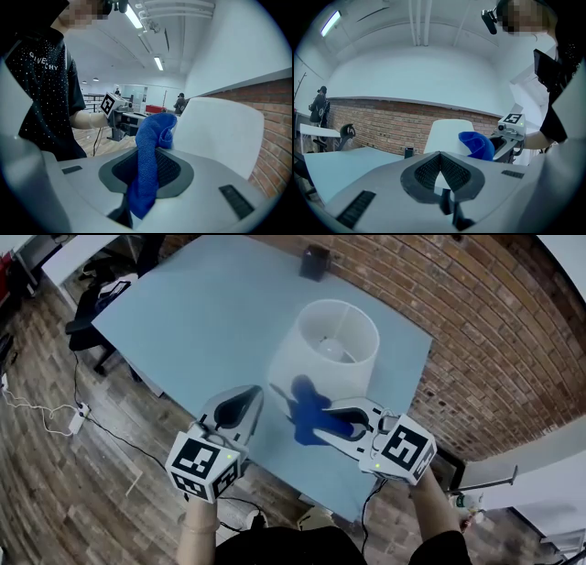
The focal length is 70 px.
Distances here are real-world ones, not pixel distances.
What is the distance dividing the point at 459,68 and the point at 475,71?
12.26 inches

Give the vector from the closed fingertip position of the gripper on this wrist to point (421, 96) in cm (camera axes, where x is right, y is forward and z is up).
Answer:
(-23.2, 68.5, 30.3)

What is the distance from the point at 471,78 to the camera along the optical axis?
3.299 feet

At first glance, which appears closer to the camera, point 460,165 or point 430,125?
point 460,165

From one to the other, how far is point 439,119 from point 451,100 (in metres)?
0.287

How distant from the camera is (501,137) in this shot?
163 millimetres

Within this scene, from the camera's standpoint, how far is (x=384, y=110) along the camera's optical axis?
32.26 inches

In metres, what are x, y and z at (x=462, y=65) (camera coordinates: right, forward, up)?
(0.412, 1.058, 0.952)

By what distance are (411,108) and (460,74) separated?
0.917 m

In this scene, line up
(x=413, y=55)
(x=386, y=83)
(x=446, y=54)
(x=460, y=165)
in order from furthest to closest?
(x=446, y=54)
(x=413, y=55)
(x=386, y=83)
(x=460, y=165)

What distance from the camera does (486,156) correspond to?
0.337 ft

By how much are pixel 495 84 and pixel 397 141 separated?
1948 mm

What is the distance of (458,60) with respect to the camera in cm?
108.3

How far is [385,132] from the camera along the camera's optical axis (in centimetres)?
75.7

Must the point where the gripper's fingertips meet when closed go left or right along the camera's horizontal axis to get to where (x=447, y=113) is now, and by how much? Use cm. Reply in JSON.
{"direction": "right", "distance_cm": 9.3}

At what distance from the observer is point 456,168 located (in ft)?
0.229

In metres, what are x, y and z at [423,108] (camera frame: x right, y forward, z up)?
(-0.220, 0.909, 0.119)

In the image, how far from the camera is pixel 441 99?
2.704 feet

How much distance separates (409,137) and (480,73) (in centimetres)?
161.6

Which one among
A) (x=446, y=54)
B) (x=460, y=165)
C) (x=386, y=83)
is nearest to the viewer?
(x=460, y=165)

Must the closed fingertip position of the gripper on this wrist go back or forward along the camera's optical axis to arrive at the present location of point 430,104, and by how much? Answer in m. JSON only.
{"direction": "forward", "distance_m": 0.742}

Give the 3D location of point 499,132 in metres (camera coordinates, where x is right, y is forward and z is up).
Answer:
(0.190, 0.178, -0.049)

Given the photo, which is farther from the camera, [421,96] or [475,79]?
[475,79]

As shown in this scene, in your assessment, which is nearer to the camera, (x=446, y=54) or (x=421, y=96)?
(x=421, y=96)

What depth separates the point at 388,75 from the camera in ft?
2.628

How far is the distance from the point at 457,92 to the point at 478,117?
51.8 cm

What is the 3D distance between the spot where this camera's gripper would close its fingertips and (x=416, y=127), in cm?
79.0
